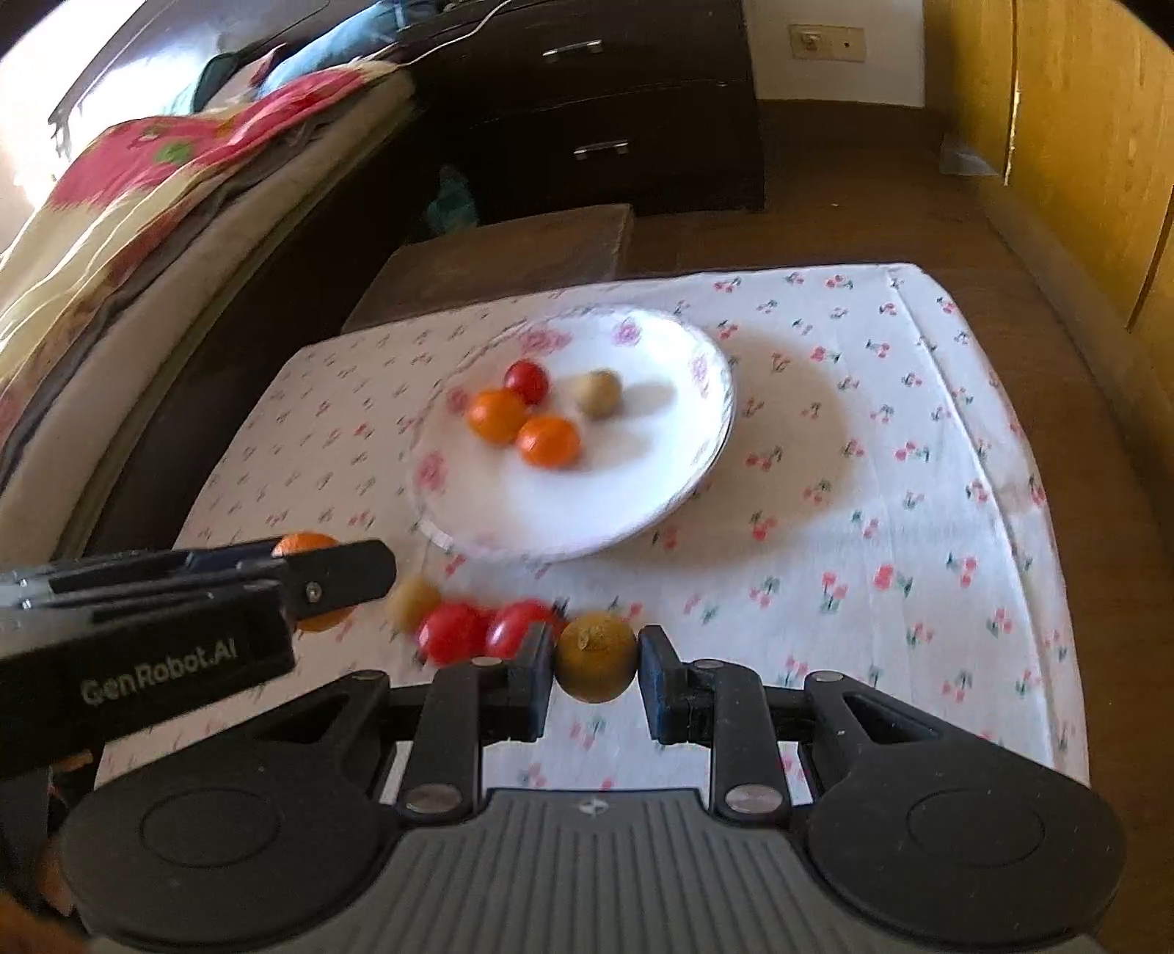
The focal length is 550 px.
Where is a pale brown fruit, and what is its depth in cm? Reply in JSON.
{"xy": [599, 394], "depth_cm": 29.9}
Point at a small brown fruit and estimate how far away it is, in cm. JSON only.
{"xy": [596, 657], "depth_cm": 12.9}
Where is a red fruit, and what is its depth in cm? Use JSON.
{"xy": [527, 382], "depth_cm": 31.4}
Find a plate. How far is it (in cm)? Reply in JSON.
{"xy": [602, 514], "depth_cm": 27.2}
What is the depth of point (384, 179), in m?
0.661
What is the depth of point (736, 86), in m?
0.661
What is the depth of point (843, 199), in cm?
85.1
